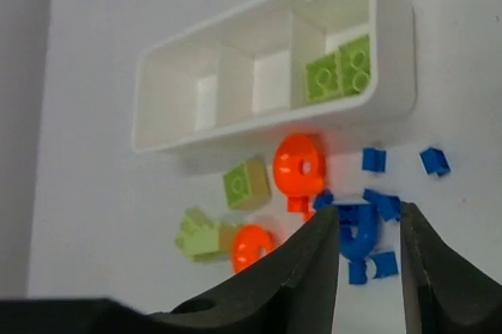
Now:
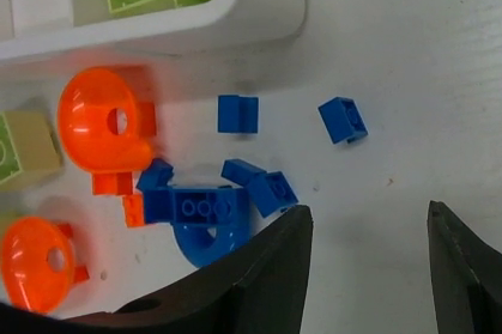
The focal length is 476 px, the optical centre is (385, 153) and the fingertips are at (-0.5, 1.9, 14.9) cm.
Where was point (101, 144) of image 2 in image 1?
[294, 179]
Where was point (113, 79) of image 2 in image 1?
[304, 140]
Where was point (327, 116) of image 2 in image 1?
[425, 159]
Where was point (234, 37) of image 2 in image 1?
[373, 114]
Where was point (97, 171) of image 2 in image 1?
[291, 195]
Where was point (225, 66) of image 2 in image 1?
[368, 132]
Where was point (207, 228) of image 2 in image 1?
[351, 228]
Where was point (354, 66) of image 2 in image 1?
[443, 130]
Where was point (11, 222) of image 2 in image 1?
[240, 226]
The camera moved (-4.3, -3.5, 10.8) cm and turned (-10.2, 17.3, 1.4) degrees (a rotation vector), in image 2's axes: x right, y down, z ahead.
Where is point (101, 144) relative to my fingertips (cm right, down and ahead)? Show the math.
Same point in image 1: (294, 179)
Lens distortion: small
Without the rotation = (294, 179) rotated by (10.2, -17.3, -1.4) degrees = (129, 96)
Shift in y = 96 - 144 = -48 px
Pixels from centre = 96 - 153 = -57 px
Depth = (focal length · move down - pixels from centre · move ahead) / shift = (476 · (-3.5) - (-57) · 10.8) / (-48) = (-1666 - (-615.6)) / (-48) = -1050.4 / (-48) = 21.9 cm
Right of the camera ≈ -13.3 cm
Down from the camera ≈ -0.4 cm
From the fingertips = (right, down, depth) - fingertips = (-13.3, -0.4, 21.9) - (-0.5, 1.9, 14.9) = (-12.8, -2.3, 7.0) cm
Between the fingers? no
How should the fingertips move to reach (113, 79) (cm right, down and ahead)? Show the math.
Same point in image 1: (304, 140)
Lens distortion: small
Without the rotation = (304, 140) rotated by (10.2, -17.3, -1.4) degrees = (137, 51)
Shift in y = 51 - 79 = -28 px
Pixels from centre = 51 - 153 = -102 px
Depth = (focal length · move down - pixels from centre · move ahead) / shift = (476 · (-3.5) - (-102) · 10.8) / (-28) = (-1666 - (-1101.6)) / (-28) = -564.4 / (-28) = 20.2 cm
Right of the camera = (x - centre x) · depth / focal length = (113 - 385) · 20.2 / 476 = -11.5 cm
Down from the camera = (y - centre y) · depth / focal length = (79 - 153) · 20.2 / 476 = -3.1 cm
From the fingertips = (right, down, depth) - fingertips = (-11.5, -3.1, 20.2) - (-0.5, 1.9, 14.9) = (-11.0, -5.0, 5.3) cm
Between the fingers? no
